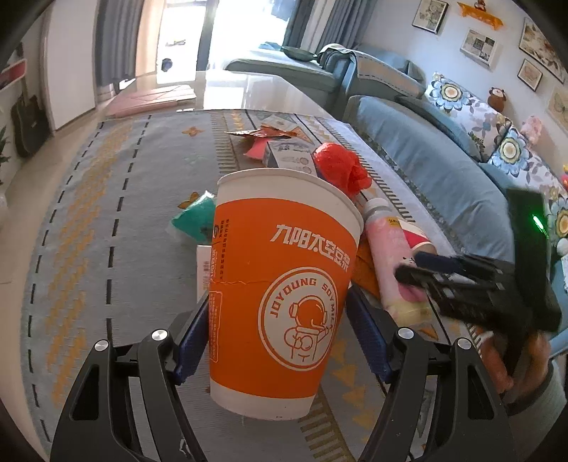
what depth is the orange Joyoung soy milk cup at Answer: ~8.0 centimeters
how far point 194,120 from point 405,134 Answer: ~92.3 centimeters
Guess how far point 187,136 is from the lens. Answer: ~34.3 centimeters
